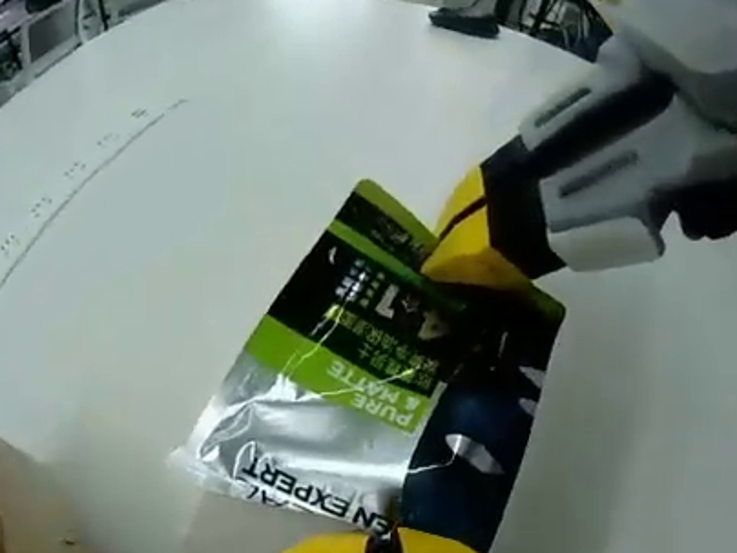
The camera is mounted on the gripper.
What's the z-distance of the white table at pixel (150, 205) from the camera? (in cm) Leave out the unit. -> 23
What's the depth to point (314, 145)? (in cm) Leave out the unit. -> 26
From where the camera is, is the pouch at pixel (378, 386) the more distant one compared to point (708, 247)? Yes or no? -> no
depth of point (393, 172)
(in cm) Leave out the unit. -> 25
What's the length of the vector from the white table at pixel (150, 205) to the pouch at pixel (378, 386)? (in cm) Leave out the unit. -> 20
